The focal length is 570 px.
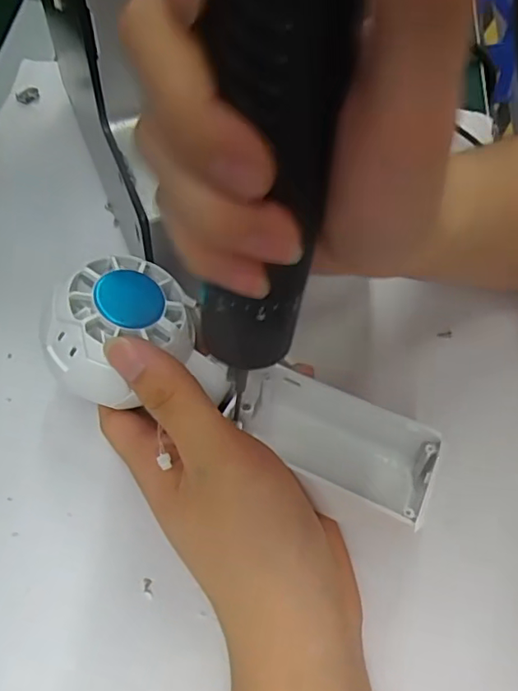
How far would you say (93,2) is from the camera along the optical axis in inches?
8.00

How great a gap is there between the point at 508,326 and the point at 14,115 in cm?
32.8

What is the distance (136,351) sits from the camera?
203 millimetres

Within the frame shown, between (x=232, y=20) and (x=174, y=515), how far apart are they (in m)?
0.152

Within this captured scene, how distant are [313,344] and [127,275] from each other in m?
0.110

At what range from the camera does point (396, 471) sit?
239mm

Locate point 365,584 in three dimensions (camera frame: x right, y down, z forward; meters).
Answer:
(0.046, 0.103, 0.244)

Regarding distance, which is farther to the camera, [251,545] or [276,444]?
[276,444]

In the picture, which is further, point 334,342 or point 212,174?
point 334,342

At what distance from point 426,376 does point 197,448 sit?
14.8cm

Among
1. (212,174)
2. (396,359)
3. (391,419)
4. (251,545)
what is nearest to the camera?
(212,174)

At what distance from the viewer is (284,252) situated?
150 mm

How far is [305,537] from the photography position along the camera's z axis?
0.189m

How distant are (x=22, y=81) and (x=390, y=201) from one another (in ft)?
1.096

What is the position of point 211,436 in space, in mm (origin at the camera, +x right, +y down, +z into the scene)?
(-17, 32, 197)

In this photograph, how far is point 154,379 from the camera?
20.3 centimetres

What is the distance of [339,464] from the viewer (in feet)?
0.794

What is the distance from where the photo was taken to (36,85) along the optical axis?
1.223 ft

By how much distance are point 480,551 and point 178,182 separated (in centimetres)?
21.9

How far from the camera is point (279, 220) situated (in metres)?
0.146

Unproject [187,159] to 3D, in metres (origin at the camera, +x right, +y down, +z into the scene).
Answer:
(-0.018, -0.045, 0.139)

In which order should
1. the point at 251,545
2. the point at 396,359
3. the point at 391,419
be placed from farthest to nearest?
1. the point at 396,359
2. the point at 391,419
3. the point at 251,545

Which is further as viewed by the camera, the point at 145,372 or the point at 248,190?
the point at 145,372
